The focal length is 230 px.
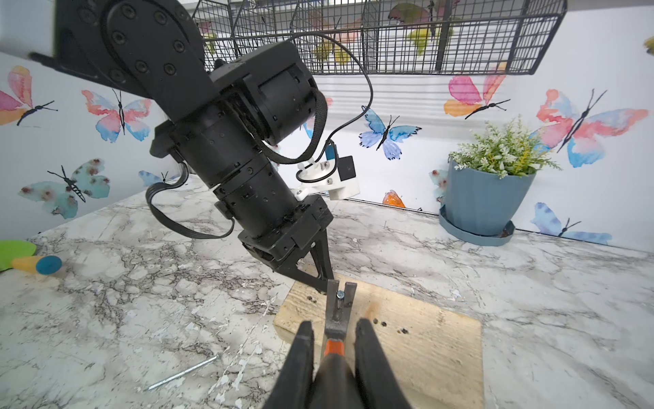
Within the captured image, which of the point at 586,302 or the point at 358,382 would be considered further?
the point at 586,302

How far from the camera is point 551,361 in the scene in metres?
0.248

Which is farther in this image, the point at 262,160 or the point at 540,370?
the point at 540,370

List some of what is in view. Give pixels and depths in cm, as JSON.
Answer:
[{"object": "marble table", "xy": [141, 301], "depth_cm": 31.5}, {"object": "wooden block", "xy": [424, 339], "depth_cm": 18.3}]

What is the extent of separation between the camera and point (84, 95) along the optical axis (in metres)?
0.524

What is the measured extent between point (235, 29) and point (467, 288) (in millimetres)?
663

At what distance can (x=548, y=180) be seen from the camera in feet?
1.480

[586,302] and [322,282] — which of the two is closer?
[322,282]

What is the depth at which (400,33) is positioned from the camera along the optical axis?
44.7cm

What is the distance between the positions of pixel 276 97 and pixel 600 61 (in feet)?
1.731

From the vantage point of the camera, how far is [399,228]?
18.34 inches

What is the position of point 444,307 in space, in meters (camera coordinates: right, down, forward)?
(0.155, 0.131, 0.307)

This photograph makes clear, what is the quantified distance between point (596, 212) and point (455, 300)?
1.238 feet

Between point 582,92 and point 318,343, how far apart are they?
561mm

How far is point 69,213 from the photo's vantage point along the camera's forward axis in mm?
533

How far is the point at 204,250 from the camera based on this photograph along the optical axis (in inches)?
15.97

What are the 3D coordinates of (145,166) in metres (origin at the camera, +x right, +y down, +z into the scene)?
(-0.533, -0.099, 0.666)

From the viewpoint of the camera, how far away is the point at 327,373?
6.9cm
